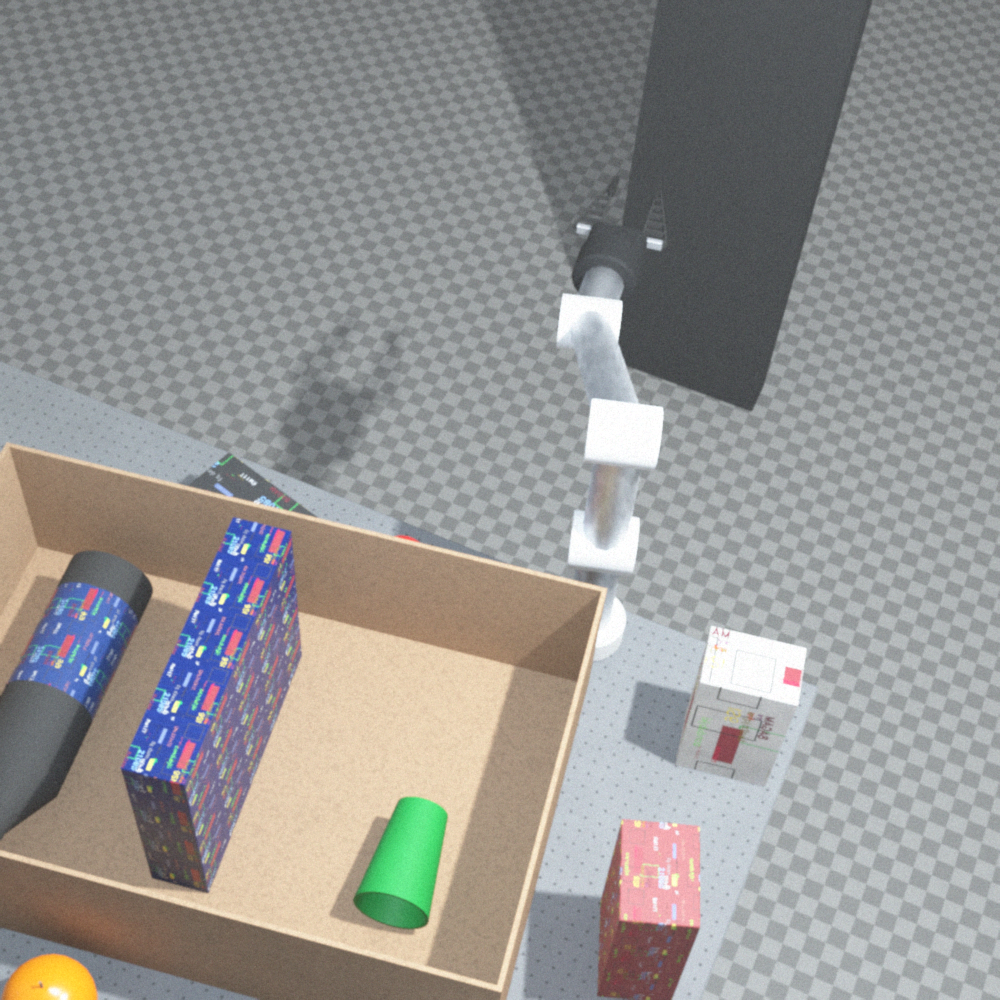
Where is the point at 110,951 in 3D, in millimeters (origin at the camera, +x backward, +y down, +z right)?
(-1442, 399, -345)

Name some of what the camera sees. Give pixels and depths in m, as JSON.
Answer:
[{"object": "box", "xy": [741, 706], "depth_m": 1.495}]

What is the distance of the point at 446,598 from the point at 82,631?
35.0 centimetres

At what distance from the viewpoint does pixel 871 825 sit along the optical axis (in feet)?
8.209

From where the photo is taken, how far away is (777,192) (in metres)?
2.598

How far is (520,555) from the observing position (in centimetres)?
277.1

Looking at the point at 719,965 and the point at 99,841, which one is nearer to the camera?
the point at 99,841

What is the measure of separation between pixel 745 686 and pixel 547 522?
1352 millimetres

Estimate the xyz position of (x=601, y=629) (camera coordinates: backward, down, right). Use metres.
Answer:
(-1.655, 0.132, 0.103)

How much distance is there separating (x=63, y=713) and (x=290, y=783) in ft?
0.733

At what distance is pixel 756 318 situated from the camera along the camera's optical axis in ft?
9.244

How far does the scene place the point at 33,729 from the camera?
1490mm

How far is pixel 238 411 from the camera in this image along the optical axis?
9.605 feet

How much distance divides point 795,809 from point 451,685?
104.5cm

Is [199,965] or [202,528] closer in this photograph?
[199,965]

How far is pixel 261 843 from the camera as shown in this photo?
5.012 ft

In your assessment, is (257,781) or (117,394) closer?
(257,781)

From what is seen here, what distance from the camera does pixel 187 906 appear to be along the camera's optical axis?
1311 mm
